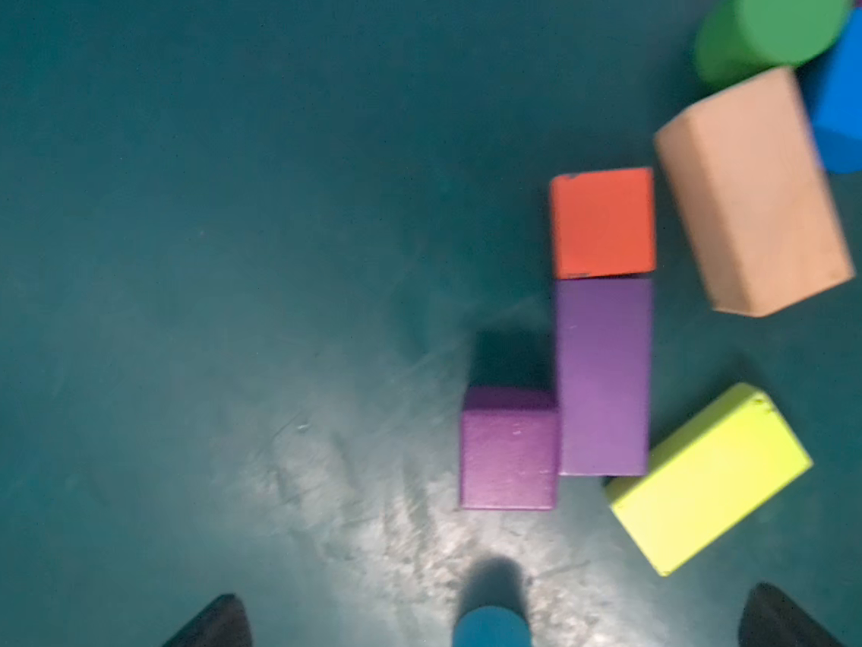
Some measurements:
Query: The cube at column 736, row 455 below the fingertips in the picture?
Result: no
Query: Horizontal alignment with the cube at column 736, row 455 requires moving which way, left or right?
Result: right
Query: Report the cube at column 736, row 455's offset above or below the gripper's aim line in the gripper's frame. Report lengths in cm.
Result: 2.5 centimeters down
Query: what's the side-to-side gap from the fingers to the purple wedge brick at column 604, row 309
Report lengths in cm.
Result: 3.6 centimeters right
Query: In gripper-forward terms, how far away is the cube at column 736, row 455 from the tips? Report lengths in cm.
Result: about 6.6 centimeters
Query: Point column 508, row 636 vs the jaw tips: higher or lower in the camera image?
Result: lower
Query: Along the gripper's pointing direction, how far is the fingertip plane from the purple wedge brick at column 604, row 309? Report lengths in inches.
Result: about 3.2 inches
